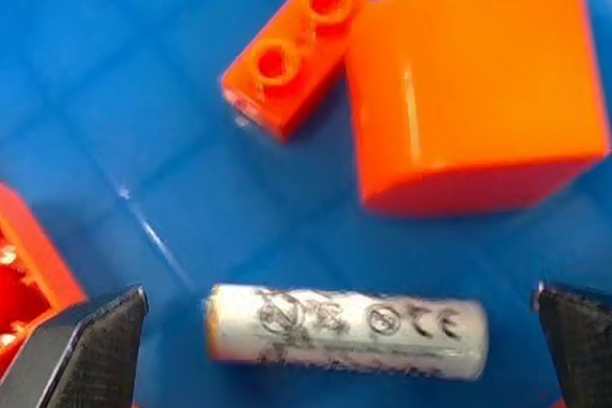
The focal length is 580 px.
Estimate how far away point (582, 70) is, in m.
0.084
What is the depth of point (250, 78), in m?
0.111
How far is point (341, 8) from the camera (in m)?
0.109
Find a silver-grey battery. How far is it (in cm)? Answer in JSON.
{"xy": [348, 332], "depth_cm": 9.9}
